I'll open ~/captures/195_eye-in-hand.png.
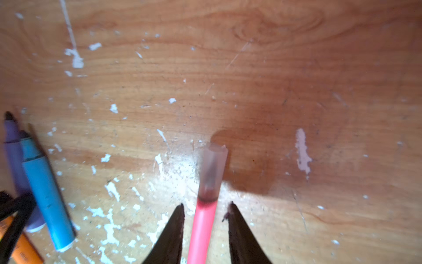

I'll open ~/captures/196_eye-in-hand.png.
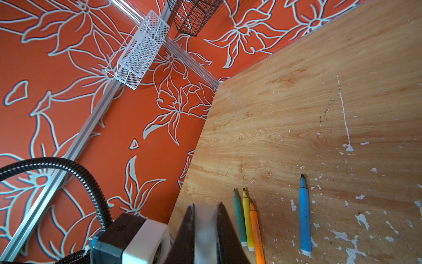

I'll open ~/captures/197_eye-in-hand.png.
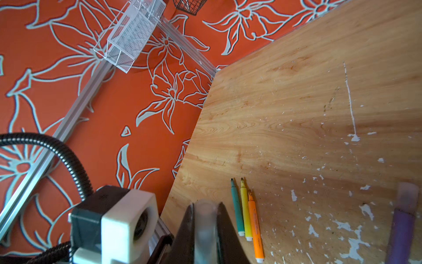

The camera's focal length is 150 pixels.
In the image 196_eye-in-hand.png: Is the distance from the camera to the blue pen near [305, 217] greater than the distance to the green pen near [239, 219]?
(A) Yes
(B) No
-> (B) No
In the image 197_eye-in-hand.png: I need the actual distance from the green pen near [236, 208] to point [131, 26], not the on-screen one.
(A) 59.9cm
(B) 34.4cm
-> (A) 59.9cm
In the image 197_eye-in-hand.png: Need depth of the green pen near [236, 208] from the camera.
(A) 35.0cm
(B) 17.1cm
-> (A) 35.0cm
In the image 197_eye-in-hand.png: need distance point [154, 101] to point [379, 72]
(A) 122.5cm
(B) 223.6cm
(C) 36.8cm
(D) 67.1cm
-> (D) 67.1cm
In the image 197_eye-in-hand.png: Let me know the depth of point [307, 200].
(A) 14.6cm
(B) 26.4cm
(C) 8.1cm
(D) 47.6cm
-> (B) 26.4cm
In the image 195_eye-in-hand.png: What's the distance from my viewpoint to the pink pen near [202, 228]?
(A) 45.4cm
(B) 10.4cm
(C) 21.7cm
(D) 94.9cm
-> (B) 10.4cm
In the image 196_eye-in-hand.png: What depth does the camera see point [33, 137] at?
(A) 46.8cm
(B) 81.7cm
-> (A) 46.8cm
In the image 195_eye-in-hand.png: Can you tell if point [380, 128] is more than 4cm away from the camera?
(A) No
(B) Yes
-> (B) Yes
